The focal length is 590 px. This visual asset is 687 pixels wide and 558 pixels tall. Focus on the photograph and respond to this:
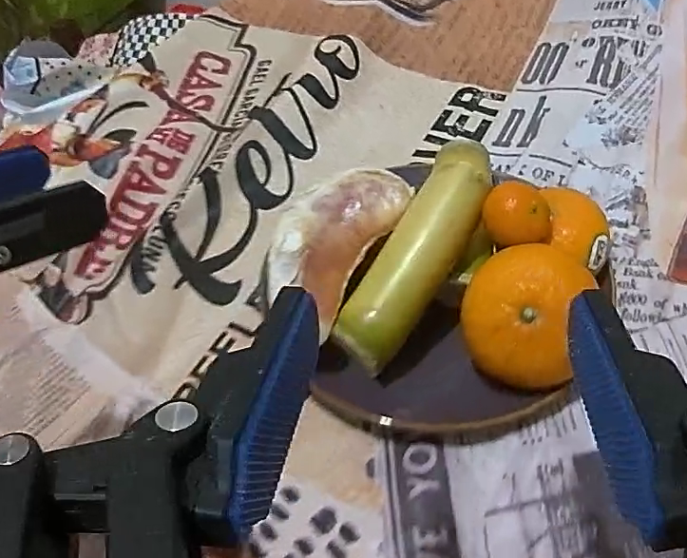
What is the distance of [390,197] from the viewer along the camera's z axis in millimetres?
304

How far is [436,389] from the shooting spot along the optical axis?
0.942 feet

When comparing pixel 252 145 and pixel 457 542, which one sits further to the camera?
pixel 252 145

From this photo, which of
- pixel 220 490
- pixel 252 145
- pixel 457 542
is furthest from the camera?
pixel 252 145

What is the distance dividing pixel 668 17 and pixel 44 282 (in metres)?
0.548

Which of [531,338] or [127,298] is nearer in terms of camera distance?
[531,338]

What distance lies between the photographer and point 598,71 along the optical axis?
0.407 metres

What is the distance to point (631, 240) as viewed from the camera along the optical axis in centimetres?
32.2

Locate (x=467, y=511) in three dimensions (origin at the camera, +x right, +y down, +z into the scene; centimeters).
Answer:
(5.2, 10.8, 25.1)

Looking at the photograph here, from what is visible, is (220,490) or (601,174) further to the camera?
(601,174)

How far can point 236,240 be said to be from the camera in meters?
0.385

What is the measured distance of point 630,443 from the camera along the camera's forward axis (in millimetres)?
80

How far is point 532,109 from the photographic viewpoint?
1.365 ft

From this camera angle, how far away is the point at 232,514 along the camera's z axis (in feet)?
0.246

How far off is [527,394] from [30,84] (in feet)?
2.414

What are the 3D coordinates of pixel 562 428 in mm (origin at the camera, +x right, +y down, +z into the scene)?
(102, 76, 265)

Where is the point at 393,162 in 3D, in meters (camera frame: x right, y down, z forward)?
(0.036, -0.084, 0.419)

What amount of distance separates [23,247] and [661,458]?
0.501 feet

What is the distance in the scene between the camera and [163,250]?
39.1 cm

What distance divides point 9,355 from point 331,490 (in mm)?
233

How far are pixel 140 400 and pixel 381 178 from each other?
0.611 feet

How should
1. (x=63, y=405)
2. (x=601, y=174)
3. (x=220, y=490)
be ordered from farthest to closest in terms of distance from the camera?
(x=601, y=174), (x=63, y=405), (x=220, y=490)

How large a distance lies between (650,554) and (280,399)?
0.679 feet
